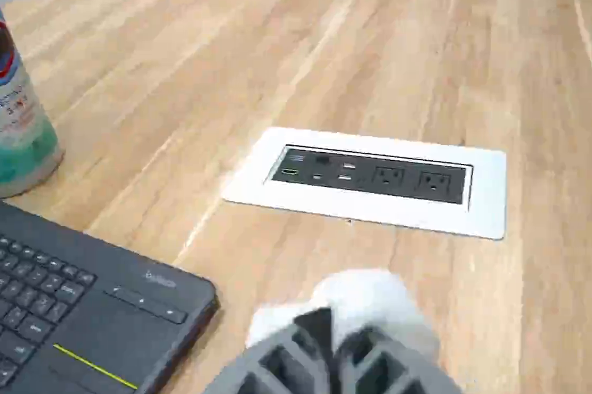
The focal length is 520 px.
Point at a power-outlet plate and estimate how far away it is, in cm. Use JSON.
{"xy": [411, 179], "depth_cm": 47.6}
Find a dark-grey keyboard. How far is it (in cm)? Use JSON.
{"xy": [70, 326], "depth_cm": 35.0}
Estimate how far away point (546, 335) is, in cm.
34.1
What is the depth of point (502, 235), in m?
0.41
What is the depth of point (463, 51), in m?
0.67
